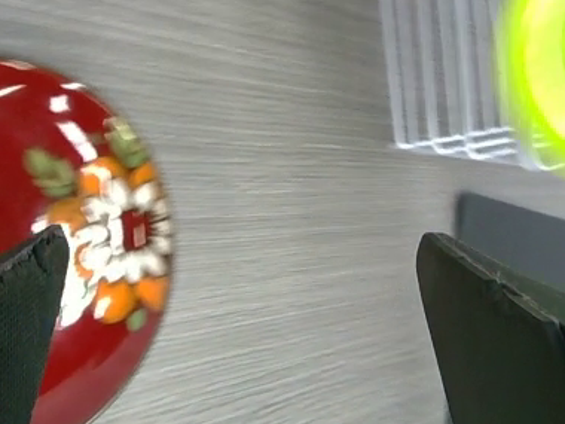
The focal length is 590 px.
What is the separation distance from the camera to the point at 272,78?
1.135ft

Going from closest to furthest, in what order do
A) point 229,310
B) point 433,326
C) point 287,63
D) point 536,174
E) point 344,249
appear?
point 433,326 < point 229,310 < point 287,63 < point 344,249 < point 536,174

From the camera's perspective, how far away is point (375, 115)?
1.364 ft

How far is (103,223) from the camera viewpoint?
26.0 centimetres

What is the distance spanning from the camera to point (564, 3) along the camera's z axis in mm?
271

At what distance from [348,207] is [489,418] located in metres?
0.289

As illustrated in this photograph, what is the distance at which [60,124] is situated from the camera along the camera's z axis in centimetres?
24.2

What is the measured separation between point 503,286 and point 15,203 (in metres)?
0.198

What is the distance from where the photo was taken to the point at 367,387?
1.344ft

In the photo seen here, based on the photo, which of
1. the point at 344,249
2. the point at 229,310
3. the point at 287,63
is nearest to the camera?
the point at 229,310

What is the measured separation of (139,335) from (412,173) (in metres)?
0.259

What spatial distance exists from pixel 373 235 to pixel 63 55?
0.244m

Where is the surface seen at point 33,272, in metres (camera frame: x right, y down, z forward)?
(-0.053, 0.013, 0.123)

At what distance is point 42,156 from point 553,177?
0.558 meters

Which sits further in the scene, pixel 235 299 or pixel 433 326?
pixel 235 299

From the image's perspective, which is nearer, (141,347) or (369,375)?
(141,347)

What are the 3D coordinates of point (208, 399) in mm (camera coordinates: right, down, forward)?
(-39, 99, 315)

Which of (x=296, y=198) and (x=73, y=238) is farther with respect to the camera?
(x=296, y=198)

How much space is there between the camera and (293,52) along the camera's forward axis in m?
0.358

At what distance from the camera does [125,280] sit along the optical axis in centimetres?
26.6

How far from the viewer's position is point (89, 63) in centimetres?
26.3

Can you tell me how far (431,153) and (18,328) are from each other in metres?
0.398

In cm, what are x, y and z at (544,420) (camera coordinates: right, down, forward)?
(3.9, 3.1, 9.0)
